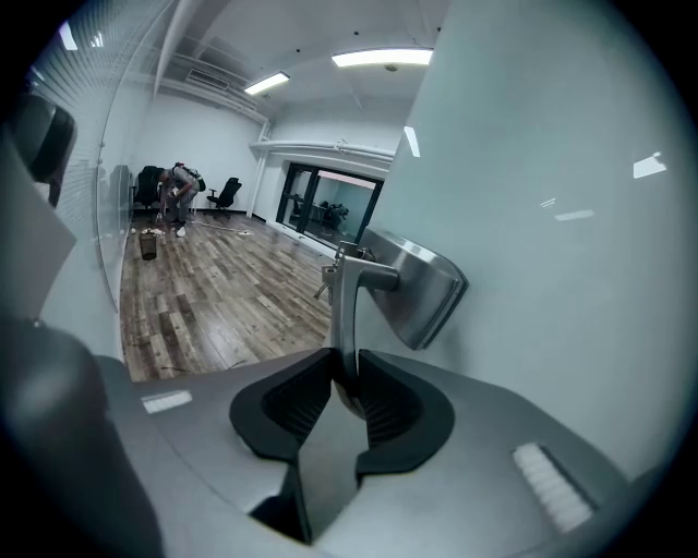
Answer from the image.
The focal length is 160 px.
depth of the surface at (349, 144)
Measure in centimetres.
The depth is 207.0 cm.
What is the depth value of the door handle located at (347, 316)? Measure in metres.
About 0.104 m.
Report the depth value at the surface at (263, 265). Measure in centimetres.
Close to 187.1 cm.
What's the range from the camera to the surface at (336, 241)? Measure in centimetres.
323.9 cm, roughly.
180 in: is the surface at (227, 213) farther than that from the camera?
no
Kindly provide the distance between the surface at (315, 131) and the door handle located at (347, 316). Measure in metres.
About 3.591 m apart.
